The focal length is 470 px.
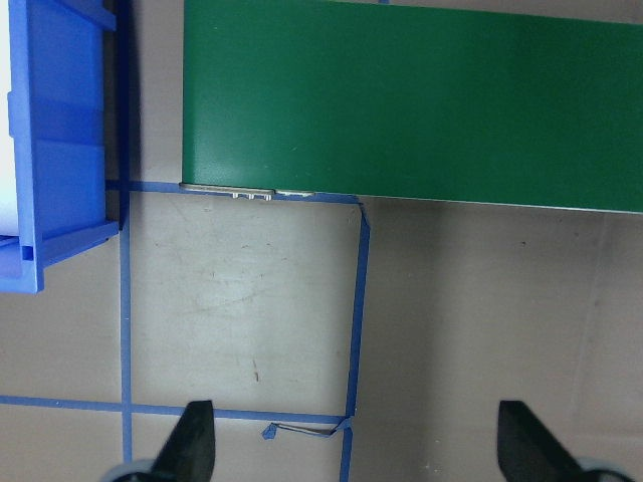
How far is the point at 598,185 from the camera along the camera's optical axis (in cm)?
38.9

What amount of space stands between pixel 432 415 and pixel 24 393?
0.438 m

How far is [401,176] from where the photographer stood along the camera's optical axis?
38.6cm

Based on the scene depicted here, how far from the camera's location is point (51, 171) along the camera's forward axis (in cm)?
35.7

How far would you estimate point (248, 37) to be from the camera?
1.202 feet

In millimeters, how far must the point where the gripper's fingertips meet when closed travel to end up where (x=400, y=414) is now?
370

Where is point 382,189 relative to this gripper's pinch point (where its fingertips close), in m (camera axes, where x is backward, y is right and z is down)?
(-0.227, 0.036, -0.102)

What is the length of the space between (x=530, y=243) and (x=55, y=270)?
1.579ft

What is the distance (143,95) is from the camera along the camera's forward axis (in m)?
0.442

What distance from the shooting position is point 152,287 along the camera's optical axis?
47.6cm

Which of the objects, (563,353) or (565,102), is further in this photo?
(563,353)

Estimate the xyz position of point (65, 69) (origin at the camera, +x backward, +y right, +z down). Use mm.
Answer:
(-369, -205, -138)

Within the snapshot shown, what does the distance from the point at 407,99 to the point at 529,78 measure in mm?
100

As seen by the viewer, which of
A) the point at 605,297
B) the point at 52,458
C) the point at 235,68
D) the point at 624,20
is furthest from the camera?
the point at 52,458

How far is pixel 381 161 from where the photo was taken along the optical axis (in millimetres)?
385

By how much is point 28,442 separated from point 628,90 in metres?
0.679

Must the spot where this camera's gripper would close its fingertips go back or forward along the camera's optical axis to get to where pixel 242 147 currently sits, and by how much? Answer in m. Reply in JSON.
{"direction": "forward", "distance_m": 0.222}

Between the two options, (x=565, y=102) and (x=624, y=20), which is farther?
(x=624, y=20)

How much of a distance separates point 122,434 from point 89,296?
15.7 cm

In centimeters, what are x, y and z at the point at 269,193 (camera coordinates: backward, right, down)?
(-39.1, -4.6, -4.2)

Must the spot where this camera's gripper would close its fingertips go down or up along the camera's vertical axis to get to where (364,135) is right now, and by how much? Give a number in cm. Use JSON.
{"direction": "up", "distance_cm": 14.6}

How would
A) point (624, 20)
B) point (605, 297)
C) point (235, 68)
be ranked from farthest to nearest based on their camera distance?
point (605, 297)
point (624, 20)
point (235, 68)

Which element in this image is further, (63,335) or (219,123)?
(63,335)

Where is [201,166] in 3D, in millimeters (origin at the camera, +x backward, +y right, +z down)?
(-385, -101, -63)

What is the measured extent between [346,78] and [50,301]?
1.216 feet

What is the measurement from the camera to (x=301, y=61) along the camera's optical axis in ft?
1.217

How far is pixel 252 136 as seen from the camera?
15.00 inches
